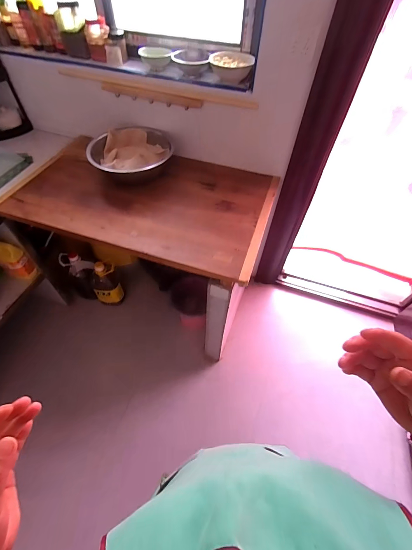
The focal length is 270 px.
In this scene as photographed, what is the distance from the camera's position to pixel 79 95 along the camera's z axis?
1356 mm

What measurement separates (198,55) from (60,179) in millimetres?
748

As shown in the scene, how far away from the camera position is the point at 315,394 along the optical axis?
126.0 centimetres

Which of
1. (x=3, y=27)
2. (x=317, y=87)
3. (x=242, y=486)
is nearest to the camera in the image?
(x=242, y=486)

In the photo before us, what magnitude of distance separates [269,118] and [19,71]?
1207mm

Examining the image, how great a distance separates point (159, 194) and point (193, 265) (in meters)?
0.334

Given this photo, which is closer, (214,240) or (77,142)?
(214,240)

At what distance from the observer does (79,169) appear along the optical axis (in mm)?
1190

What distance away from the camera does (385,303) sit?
1.625 m

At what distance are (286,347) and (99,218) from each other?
1075 mm

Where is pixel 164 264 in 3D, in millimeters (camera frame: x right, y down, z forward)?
(-138, -36, 876)

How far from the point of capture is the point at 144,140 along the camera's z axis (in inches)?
47.67

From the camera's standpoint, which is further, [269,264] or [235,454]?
[269,264]

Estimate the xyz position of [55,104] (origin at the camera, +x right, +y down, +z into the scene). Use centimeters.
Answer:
(-77.1, -87.4, 136.0)

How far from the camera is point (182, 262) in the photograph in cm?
87.2

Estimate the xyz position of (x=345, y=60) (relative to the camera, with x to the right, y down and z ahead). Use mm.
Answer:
(424, -654, 810)

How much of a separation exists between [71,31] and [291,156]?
999mm

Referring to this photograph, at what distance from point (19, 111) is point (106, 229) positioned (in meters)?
0.957

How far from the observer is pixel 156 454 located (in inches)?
54.06

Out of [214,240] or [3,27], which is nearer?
[214,240]

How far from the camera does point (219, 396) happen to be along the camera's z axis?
1370 millimetres

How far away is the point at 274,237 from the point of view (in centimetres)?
137.8

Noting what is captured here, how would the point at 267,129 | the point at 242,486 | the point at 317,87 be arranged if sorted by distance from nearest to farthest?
the point at 242,486, the point at 317,87, the point at 267,129
